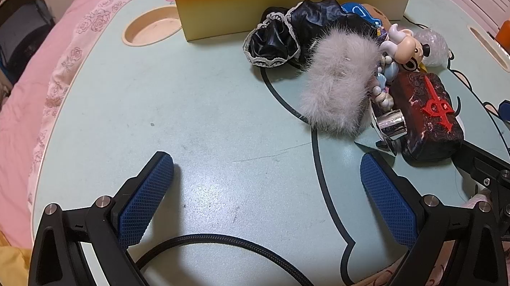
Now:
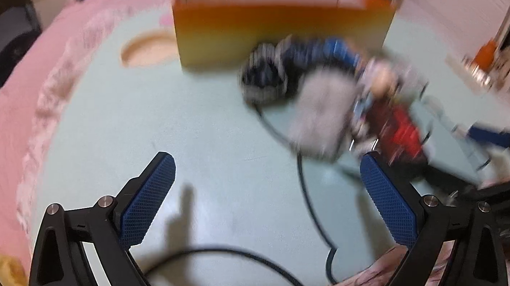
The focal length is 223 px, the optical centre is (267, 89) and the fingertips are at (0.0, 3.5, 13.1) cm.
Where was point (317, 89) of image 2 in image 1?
[332, 53]
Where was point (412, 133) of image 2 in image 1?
[444, 105]
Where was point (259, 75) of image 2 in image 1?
[267, 43]
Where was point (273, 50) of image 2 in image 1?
[282, 14]
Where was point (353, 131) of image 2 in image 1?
[377, 102]
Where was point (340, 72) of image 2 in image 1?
[358, 34]
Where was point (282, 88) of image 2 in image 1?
[293, 56]
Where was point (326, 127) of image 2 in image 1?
[344, 98]
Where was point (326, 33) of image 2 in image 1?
out of view
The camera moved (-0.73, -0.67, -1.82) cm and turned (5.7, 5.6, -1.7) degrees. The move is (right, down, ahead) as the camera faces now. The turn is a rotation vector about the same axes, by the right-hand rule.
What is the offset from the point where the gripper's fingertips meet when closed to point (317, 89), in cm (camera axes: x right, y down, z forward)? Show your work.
Match in image 1: (332, 53)
Lens distortion: too large to triangulate
Depth ≈ 13.5 cm
Right of the camera = (x - centre x) × depth / focal length = (317 - 267) × 13.5 / 223 = 3.0 cm
Down from the camera = (y - centre y) × depth / focal length = (89 - 89) × 13.5 / 223 = 0.0 cm
Offset = (right, down, depth) - fingertips = (3.0, 0.0, 13.5) - (0.0, 3.5, 13.1) = (3.0, -3.5, 0.4) cm
Is that point where the fingertips would close? no
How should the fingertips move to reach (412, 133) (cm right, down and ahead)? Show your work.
Match in image 1: (444, 105)
Lens distortion: too large to triangulate
Depth ≈ 12.8 cm
Right of the camera ≈ 10.0 cm
Down from the camera ≈ 3.0 cm
Offset = (right, down, depth) - fingertips = (10.0, 3.0, 12.8) - (0.0, 3.5, 13.1) = (10.0, -0.5, -0.3) cm
Is that point where the fingertips would close? no
